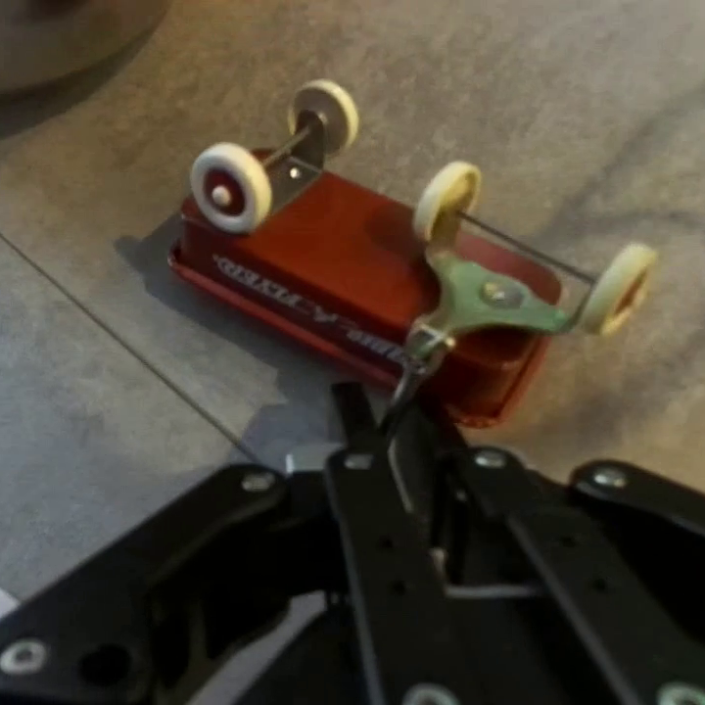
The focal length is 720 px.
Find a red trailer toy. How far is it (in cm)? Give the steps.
Position in the image: (408, 292)
Endpoints: (201, 154), (548, 335)
Apparent size = √((548 − 201)² + (335 − 154)²) = 391 px
Physical size ≈ 8.8 cm
Distance from the camera = focal length × physical size ÷ apparent size = 720 × 8.8 ÷ 391 = 16.2 cm
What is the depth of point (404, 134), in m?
0.228
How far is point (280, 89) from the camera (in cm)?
24.0
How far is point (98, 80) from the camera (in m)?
0.248
